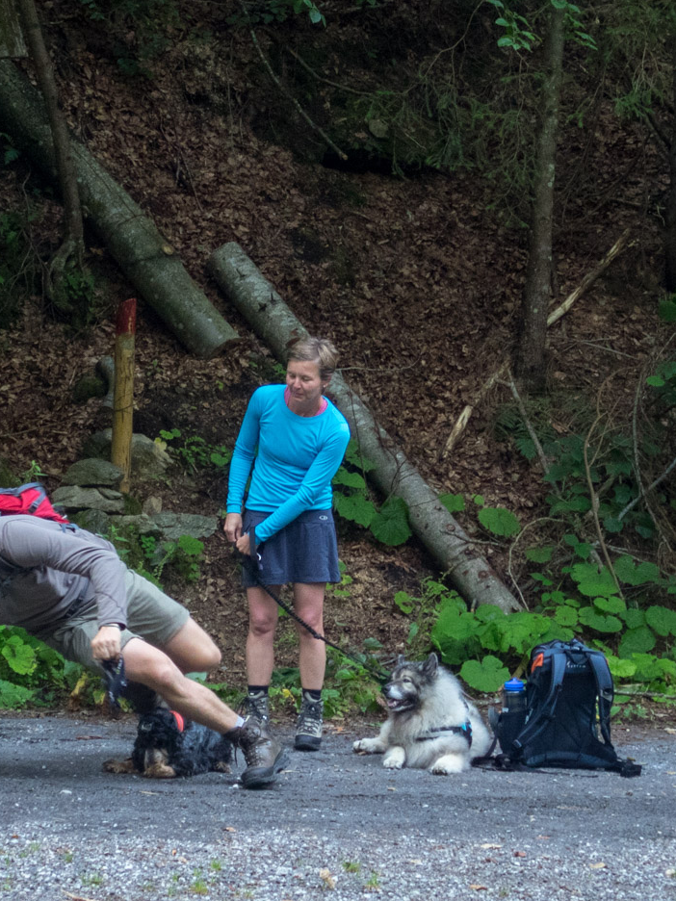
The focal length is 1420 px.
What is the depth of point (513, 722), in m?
6.660
